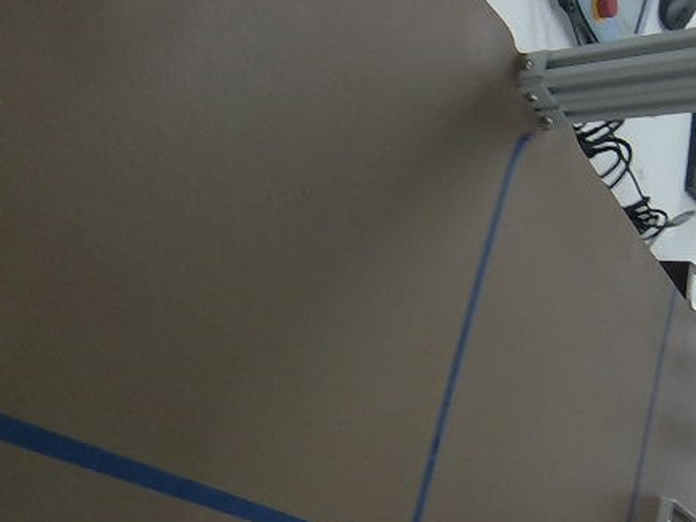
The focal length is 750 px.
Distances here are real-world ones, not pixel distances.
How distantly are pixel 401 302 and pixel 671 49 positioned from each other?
0.885 feet

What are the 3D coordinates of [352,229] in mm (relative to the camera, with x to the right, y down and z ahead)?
(3, -20, 469)

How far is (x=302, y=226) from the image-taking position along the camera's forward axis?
1.432 feet

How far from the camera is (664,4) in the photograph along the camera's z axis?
113.3 centimetres

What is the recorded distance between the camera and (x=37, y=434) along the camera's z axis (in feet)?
1.053

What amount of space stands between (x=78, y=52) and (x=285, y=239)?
149 mm

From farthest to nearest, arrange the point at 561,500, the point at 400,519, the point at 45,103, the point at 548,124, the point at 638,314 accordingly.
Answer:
the point at 638,314
the point at 561,500
the point at 548,124
the point at 400,519
the point at 45,103

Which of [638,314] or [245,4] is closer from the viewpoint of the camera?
[245,4]

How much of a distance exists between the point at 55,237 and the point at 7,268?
2.5 centimetres

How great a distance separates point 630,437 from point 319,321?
0.512 metres

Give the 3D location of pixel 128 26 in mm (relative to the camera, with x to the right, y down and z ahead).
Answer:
(-102, -108, 350)

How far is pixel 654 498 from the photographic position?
871mm

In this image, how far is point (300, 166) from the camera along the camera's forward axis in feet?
1.425

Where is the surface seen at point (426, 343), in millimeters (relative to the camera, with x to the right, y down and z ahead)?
(55, 59, 529)

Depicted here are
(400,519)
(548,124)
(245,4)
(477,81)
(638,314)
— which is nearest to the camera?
(245,4)

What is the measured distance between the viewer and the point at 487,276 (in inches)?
23.15

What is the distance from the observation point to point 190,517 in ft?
1.249

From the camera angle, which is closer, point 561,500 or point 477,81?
point 477,81

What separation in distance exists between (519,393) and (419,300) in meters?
0.166

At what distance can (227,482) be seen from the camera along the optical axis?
398mm

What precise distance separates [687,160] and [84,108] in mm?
1143

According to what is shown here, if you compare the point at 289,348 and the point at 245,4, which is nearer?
the point at 245,4

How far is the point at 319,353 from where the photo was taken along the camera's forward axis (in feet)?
1.471
